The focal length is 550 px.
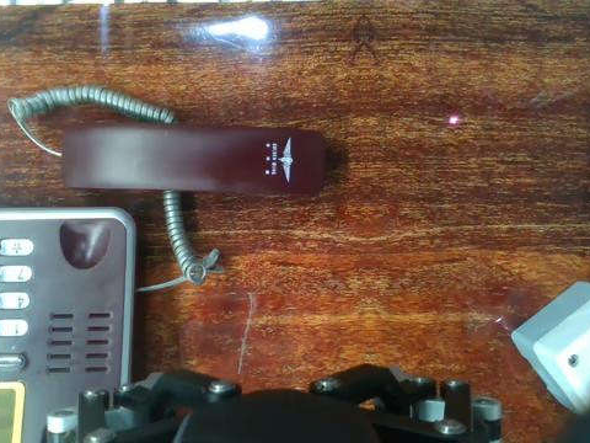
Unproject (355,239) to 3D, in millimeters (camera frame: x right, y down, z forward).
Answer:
(46, 14, 422)

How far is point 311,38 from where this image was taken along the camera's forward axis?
16.54 inches

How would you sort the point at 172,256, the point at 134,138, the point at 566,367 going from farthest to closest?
1. the point at 172,256
2. the point at 134,138
3. the point at 566,367

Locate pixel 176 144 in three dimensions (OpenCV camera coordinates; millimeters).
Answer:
(-83, -54, 387)

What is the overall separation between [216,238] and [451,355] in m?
0.199

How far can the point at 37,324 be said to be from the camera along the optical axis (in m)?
0.373

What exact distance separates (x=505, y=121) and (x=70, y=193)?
0.333m

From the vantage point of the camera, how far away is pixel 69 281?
1.242 feet

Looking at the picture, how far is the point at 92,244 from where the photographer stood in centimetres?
38.3

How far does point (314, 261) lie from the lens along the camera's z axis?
0.421 m

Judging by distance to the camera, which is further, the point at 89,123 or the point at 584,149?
the point at 584,149

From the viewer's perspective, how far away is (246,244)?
420 millimetres

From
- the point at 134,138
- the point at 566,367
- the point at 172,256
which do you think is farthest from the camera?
the point at 172,256

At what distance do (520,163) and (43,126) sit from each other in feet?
1.182

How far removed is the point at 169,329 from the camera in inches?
16.45

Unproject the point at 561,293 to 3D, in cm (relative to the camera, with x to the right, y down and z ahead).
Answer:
(20.1, 5.4, 42.7)

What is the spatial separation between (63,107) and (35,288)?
0.135 metres

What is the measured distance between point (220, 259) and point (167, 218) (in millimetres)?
50

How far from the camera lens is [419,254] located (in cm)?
42.4

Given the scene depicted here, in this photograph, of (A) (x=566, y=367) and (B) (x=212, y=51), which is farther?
(B) (x=212, y=51)

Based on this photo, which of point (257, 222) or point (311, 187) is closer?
point (311, 187)

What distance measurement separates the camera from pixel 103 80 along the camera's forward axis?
41.5 centimetres

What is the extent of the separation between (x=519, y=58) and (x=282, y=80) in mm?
181
